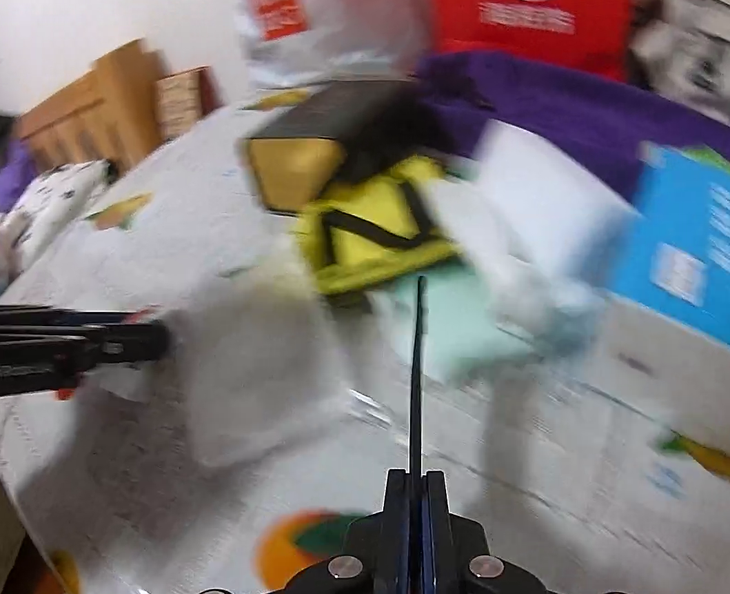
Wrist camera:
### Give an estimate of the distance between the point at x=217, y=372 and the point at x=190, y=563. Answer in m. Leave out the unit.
0.094

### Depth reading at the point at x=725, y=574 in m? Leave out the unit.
0.089

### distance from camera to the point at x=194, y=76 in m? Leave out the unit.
0.772

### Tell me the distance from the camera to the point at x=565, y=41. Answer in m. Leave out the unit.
0.375

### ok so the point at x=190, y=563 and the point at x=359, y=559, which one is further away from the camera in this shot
point at x=190, y=563

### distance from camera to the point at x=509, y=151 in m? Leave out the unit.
0.191

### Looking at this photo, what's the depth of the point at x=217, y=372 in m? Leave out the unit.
0.202

